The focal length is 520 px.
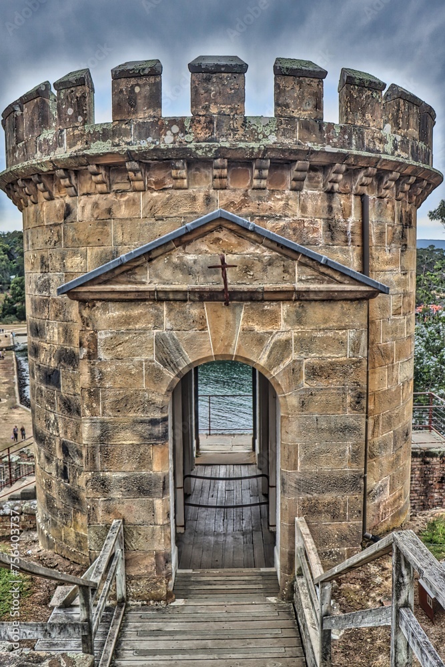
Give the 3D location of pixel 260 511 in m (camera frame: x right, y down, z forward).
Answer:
(0.58, 2.74, 8.02)

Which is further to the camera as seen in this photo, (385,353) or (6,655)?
(385,353)

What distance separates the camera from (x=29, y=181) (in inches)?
246

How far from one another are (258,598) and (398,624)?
9.50ft

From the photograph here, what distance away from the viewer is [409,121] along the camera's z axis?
6.25m

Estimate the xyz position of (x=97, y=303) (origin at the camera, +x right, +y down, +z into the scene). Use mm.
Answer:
(-1304, -316, 5430)

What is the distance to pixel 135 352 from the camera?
18.0 feet

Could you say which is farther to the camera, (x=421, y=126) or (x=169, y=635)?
(x=421, y=126)

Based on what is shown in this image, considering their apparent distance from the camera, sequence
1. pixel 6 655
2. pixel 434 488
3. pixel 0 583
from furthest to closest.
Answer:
1. pixel 434 488
2. pixel 0 583
3. pixel 6 655

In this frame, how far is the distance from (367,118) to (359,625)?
4.96 meters

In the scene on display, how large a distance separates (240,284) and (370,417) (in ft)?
7.78

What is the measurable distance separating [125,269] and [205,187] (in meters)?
1.22

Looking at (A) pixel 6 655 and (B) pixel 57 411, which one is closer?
(A) pixel 6 655

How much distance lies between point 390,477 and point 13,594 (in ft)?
15.4

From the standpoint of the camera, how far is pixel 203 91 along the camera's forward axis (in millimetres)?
5297

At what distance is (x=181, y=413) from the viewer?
7680mm

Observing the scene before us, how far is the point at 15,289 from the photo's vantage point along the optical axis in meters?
48.0

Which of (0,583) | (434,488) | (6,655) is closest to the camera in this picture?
(6,655)

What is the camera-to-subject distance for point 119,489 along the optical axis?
5.58 meters

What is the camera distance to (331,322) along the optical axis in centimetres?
550

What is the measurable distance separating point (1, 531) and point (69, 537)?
5.93 ft

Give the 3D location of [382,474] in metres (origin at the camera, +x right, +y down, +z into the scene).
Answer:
(1.98, 1.74, 6.45)

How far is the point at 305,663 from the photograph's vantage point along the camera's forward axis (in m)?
4.76
